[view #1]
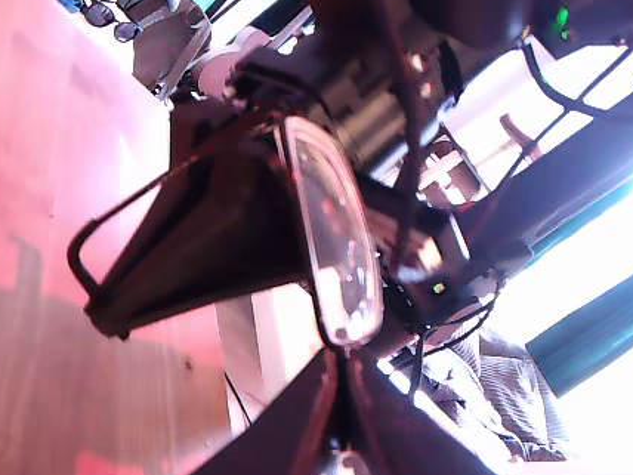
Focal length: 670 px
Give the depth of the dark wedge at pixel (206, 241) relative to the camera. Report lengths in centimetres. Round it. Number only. 22
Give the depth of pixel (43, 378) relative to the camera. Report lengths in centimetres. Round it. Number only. 28
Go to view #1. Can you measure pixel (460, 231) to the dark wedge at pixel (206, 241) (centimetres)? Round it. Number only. 32
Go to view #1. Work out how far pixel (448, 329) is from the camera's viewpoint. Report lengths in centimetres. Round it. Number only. 53
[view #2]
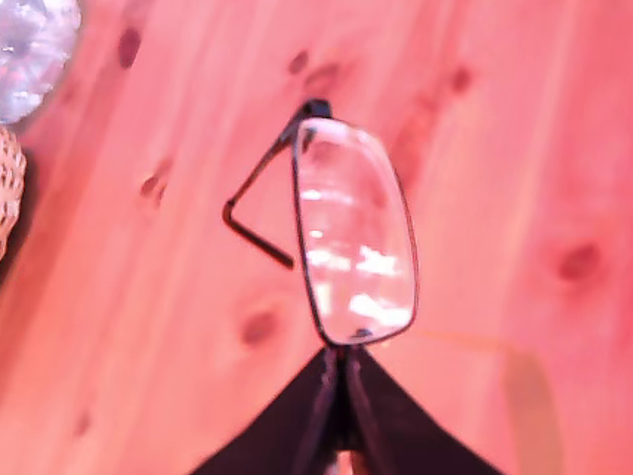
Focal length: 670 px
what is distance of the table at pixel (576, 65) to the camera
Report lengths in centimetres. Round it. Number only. 26
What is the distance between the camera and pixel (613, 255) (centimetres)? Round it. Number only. 23
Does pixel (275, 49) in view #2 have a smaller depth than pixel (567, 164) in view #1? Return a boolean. true
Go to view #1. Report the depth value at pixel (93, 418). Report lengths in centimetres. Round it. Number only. 30
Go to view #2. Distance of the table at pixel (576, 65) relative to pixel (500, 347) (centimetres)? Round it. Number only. 11
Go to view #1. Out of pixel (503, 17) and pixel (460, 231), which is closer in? pixel (503, 17)
